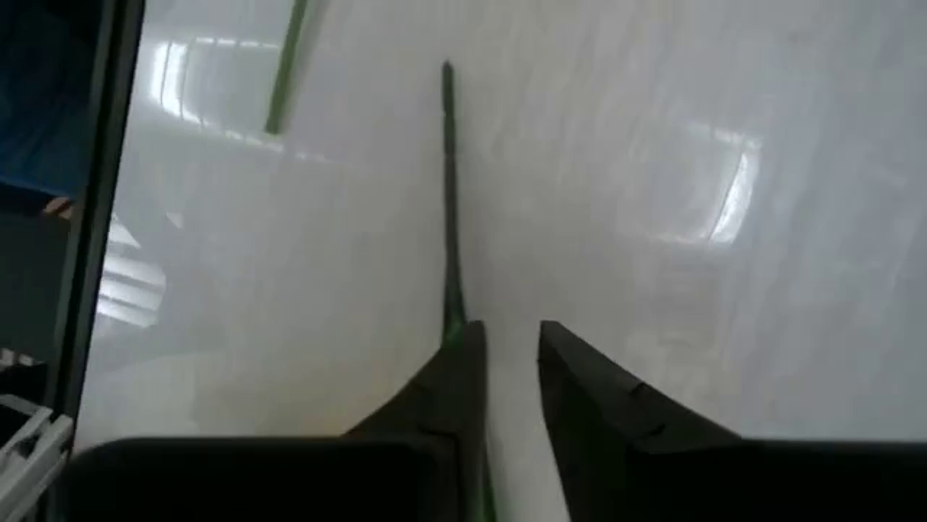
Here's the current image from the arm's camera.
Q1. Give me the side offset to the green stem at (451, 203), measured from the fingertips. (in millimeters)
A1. Left by 18 mm.

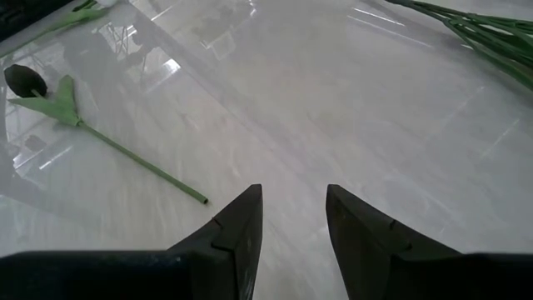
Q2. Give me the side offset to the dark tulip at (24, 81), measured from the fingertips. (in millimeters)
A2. Left by 291 mm.

